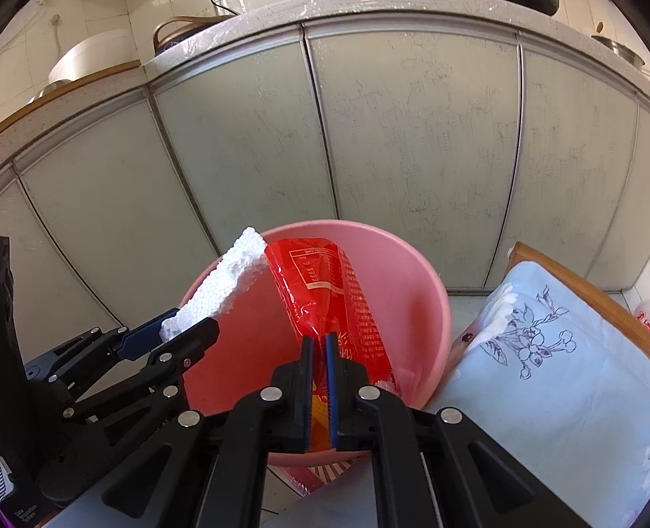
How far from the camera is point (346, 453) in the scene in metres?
0.115

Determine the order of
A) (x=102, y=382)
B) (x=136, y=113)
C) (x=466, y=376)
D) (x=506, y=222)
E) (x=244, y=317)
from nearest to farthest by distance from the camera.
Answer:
(x=466, y=376) < (x=244, y=317) < (x=102, y=382) < (x=136, y=113) < (x=506, y=222)

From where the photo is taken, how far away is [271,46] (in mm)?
358

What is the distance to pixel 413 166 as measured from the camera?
48.9 cm

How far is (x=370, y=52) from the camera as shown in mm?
347

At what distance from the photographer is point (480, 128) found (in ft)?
1.298

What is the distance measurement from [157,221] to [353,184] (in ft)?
1.484

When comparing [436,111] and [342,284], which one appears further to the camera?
[436,111]

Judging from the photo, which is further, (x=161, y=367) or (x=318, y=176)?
(x=318, y=176)

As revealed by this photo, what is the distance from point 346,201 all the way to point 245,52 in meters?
0.388

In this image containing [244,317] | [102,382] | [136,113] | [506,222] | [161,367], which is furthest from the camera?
[506,222]

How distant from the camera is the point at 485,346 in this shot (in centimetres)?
14.8

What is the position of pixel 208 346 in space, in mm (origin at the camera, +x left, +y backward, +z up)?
(72, -149, -51)

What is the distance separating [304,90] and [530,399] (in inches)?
21.03

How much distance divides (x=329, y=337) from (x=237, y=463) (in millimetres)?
74

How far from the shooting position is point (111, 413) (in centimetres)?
7.3

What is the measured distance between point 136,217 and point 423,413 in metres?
0.603

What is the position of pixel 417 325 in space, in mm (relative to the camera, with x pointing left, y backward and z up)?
(-80, -216, -52)

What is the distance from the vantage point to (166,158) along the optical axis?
20.72 inches

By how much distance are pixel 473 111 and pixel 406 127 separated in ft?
0.454

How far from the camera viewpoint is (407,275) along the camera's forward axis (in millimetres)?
224

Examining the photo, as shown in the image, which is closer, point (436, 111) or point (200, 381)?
point (200, 381)

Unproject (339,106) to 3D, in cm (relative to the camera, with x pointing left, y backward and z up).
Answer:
(-2.8, -43.1, 29.2)
